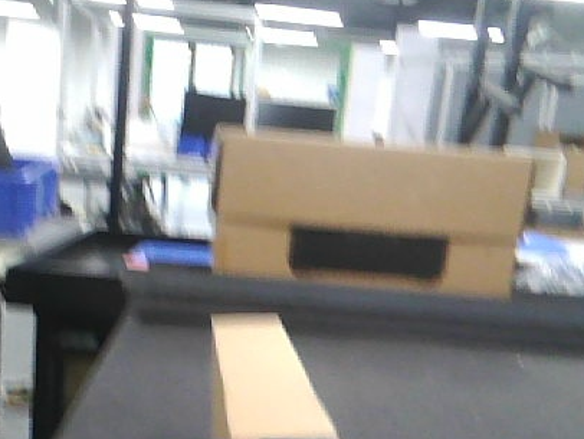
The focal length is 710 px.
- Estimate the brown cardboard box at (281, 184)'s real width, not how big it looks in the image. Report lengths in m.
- 0.208 metres
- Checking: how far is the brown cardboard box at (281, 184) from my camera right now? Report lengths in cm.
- 106.1 centimetres
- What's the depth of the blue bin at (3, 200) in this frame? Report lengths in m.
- 1.714 metres
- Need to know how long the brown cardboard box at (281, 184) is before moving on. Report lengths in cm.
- 46.7 centimetres
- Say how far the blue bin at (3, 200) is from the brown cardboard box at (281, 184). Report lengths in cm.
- 90.3 centimetres
